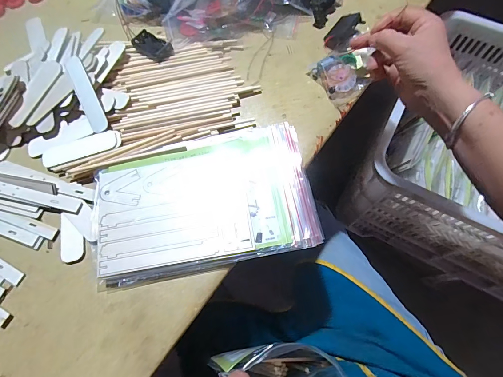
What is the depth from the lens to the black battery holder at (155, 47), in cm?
45.2
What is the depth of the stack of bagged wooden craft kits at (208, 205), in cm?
36.6
